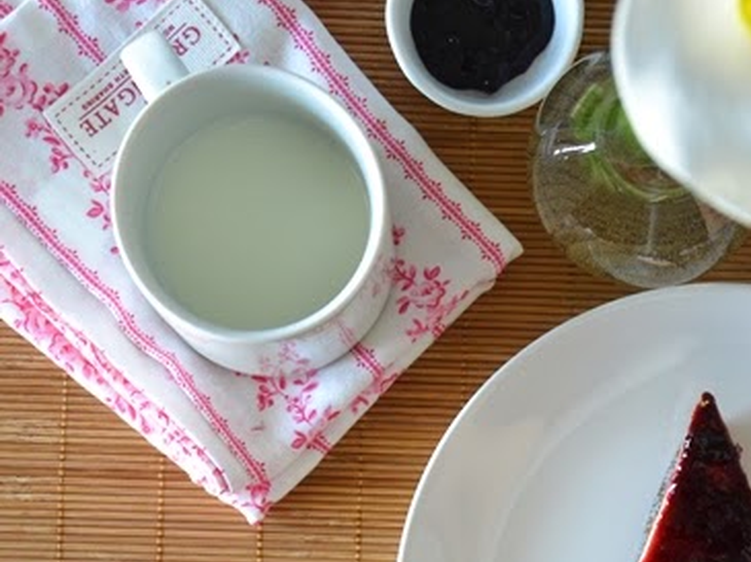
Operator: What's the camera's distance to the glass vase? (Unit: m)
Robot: 0.722 m.
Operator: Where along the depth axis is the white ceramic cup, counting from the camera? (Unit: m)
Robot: Its depth is about 0.699 m.
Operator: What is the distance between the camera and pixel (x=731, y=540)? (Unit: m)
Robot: About 0.714 m from the camera.
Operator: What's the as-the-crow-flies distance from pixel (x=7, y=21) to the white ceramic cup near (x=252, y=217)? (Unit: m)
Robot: It's about 0.108 m.
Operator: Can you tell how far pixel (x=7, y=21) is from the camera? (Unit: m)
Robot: Maybe 0.723 m.
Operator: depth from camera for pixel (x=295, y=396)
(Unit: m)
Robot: I'd say 0.730 m.
